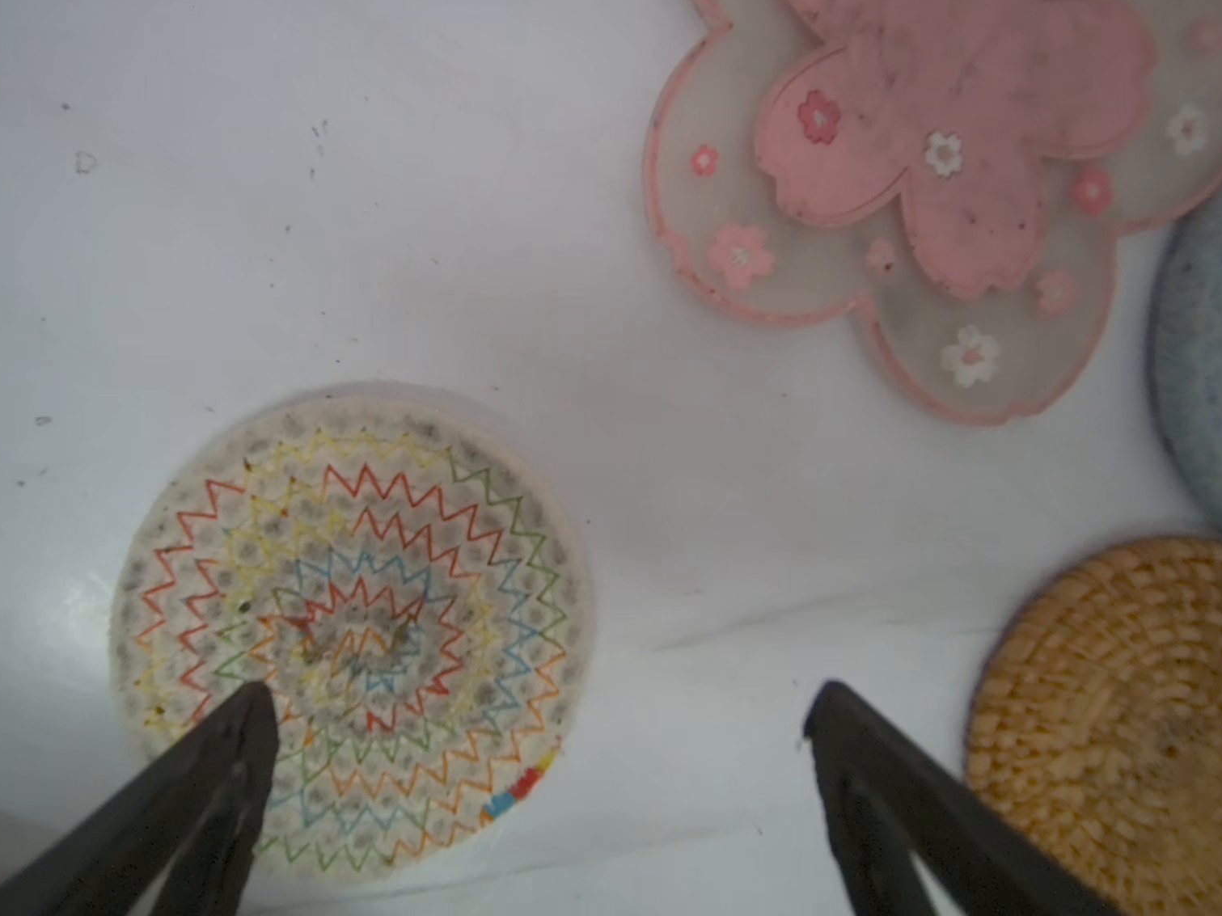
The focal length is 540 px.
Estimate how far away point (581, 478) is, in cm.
12.6
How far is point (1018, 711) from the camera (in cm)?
13.8
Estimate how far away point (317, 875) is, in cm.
13.0
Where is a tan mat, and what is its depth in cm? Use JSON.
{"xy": [1158, 719], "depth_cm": 14.2}
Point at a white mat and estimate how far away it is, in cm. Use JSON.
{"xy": [353, 618], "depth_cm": 12.5}
